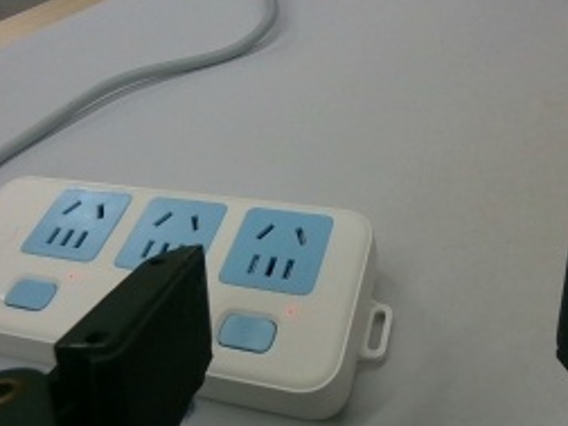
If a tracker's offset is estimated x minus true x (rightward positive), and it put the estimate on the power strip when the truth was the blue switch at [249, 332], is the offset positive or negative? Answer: negative
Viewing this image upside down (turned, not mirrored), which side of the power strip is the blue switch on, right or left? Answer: left
